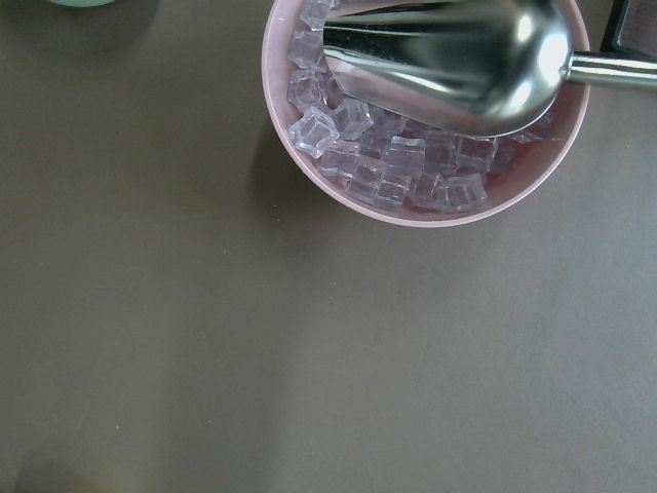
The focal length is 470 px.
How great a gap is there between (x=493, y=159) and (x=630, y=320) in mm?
178

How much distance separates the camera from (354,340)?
369mm

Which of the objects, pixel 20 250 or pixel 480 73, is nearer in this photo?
pixel 480 73

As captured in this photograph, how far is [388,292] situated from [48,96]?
0.314 metres

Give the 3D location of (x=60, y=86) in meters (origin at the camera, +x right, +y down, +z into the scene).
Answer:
(-0.217, -0.128, 0.382)

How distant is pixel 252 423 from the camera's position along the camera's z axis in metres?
0.365

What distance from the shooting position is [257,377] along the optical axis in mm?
367

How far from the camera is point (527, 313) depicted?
371 mm

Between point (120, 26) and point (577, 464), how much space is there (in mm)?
500

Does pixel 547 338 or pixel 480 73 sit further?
pixel 547 338

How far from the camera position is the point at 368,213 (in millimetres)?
283

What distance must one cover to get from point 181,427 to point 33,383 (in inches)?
4.73

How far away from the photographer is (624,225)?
1.232 ft

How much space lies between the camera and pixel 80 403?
366 mm

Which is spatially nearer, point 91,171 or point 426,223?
point 426,223

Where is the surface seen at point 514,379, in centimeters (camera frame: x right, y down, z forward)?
(14.3, 10.4, 36.8)

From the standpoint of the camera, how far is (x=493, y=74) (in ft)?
0.901

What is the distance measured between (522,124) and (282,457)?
0.955 ft

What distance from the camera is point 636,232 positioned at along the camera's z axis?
14.77 inches

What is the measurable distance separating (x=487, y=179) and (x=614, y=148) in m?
0.139

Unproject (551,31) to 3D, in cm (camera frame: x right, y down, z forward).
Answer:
(12.7, -12.2, 27.0)
